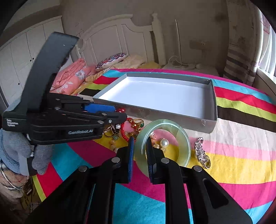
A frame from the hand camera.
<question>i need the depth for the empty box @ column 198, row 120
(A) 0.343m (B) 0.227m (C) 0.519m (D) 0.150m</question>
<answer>(D)</answer>
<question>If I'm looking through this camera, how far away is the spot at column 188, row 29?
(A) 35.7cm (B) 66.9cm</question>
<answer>(B)</answer>
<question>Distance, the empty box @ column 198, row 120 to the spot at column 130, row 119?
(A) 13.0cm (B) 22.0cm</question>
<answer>(A)</answer>
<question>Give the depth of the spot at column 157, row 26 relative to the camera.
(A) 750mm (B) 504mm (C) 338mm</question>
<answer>(A)</answer>
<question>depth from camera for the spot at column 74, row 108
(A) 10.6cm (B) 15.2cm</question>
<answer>(B)</answer>
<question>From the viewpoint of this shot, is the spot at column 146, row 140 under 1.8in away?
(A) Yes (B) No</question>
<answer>(B)</answer>
